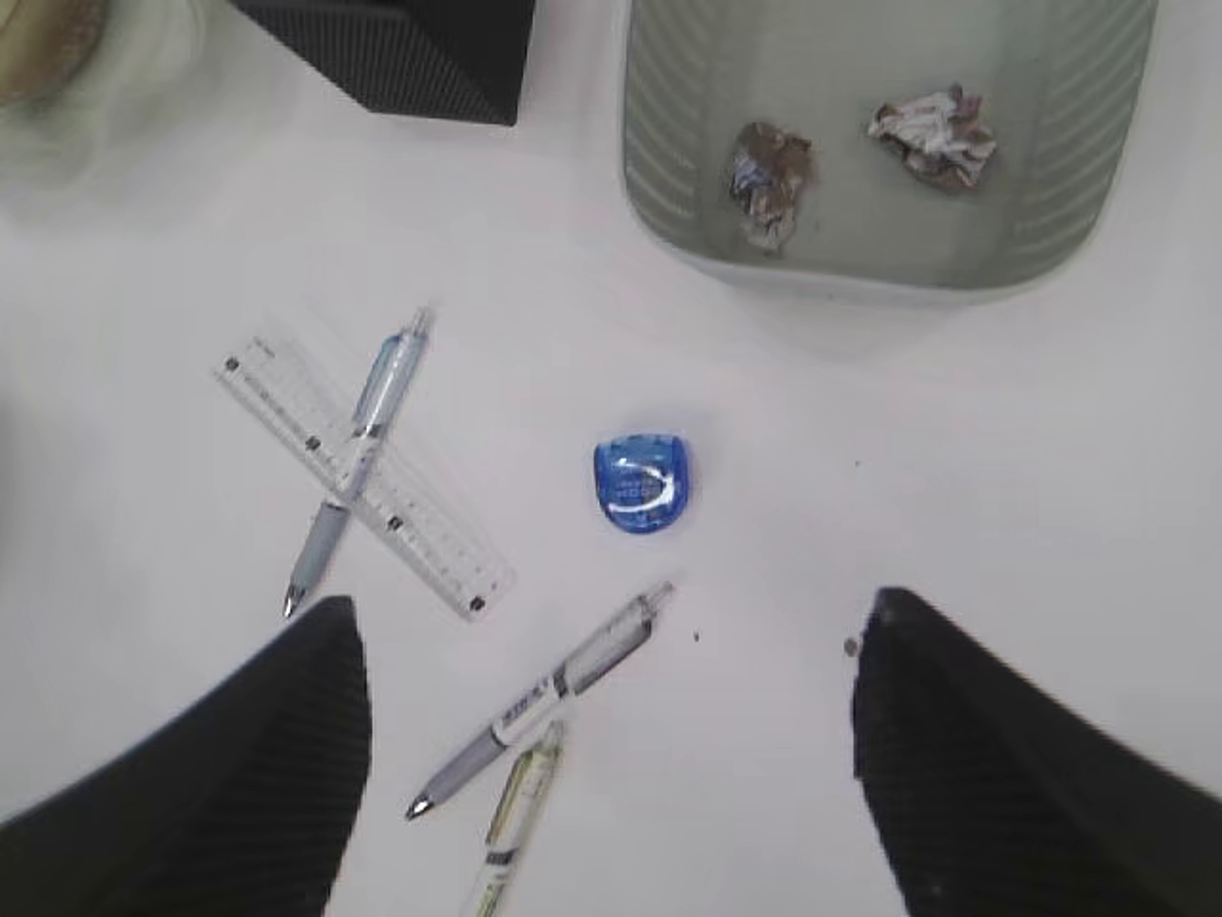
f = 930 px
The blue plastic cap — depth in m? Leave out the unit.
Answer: 0.371
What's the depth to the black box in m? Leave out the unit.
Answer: 0.348
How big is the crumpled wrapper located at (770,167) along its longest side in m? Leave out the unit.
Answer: 0.043
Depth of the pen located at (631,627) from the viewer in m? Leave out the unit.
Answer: 0.379
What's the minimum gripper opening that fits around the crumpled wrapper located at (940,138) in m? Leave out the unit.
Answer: 0.042
